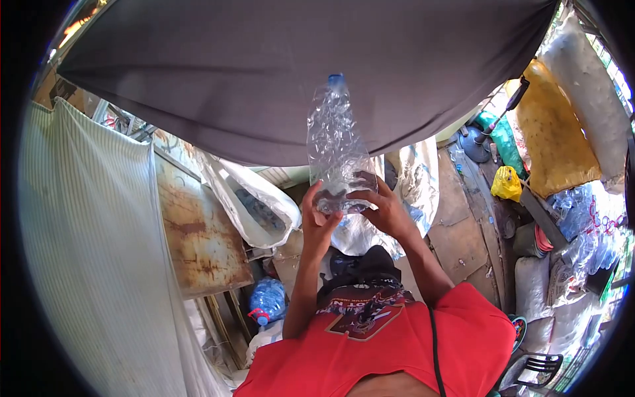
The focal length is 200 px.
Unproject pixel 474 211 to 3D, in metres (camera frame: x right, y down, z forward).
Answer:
(1.246, 0.228, 1.439)

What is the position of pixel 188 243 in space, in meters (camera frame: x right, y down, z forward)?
(-0.643, 0.264, 0.725)

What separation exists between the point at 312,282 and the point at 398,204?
234 millimetres

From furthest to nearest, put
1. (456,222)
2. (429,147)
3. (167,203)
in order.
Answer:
(456,222)
(429,147)
(167,203)

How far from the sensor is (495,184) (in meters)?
1.41

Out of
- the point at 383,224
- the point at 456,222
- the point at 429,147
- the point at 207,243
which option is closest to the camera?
the point at 383,224

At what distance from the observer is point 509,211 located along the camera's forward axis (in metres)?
1.40

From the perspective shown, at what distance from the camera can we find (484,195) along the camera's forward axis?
1497 millimetres

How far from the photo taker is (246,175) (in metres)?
0.90

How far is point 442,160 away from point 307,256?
1.65 metres

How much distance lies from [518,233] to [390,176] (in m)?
1.45

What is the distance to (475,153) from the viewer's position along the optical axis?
5.144 feet

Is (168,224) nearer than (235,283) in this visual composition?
Yes

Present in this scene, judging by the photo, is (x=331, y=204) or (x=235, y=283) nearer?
(x=331, y=204)

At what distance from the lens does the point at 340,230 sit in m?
1.22

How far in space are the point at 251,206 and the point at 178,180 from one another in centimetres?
54.1

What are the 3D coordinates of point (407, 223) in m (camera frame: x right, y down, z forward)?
(0.150, 0.075, 0.375)

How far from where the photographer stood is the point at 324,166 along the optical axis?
1.221 feet

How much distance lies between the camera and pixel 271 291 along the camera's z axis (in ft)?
3.87

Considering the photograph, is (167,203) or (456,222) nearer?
(167,203)

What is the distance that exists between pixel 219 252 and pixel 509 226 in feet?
7.34

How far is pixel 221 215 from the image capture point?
1.16 m

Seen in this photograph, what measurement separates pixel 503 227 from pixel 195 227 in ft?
7.47
